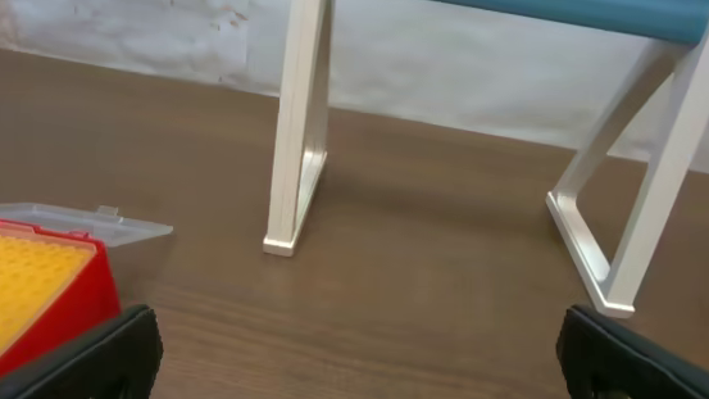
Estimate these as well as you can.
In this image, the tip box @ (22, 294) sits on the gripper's left.
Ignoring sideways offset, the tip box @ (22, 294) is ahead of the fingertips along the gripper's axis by 92 millimetres.
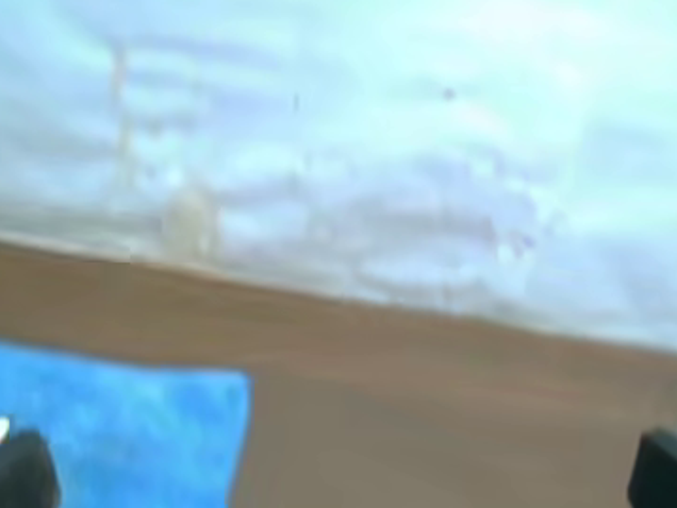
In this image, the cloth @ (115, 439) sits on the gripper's left.
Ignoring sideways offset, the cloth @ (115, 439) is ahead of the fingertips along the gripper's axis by 275 millimetres.
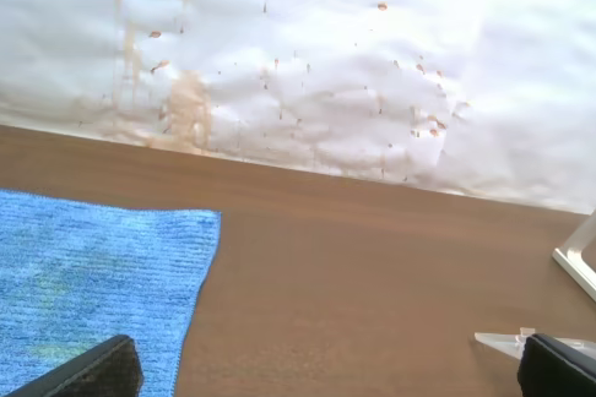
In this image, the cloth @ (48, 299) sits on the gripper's left.
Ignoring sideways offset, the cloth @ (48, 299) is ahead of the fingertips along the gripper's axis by 159 millimetres.
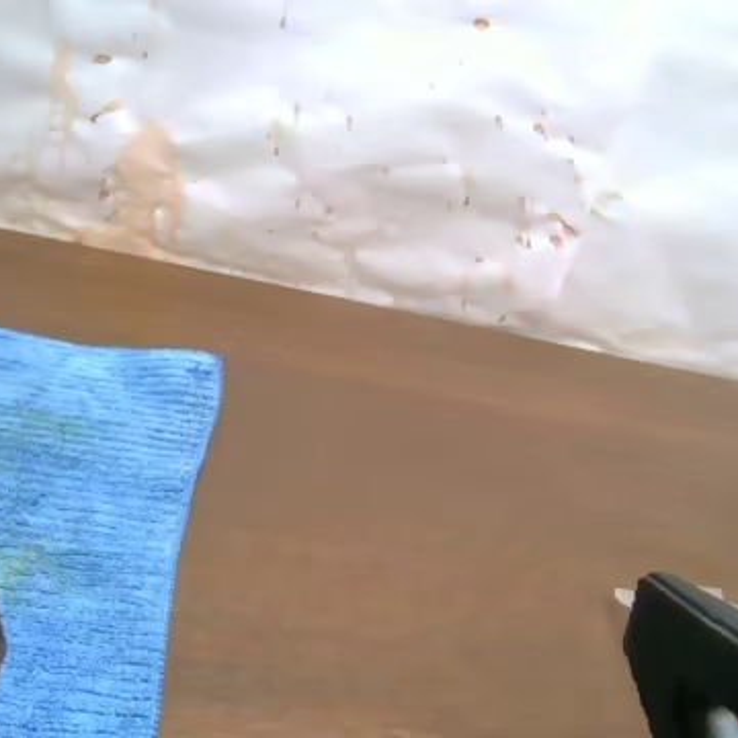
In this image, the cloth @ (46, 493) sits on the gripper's left.
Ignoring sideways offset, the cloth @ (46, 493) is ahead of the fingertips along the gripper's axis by 190 millimetres.
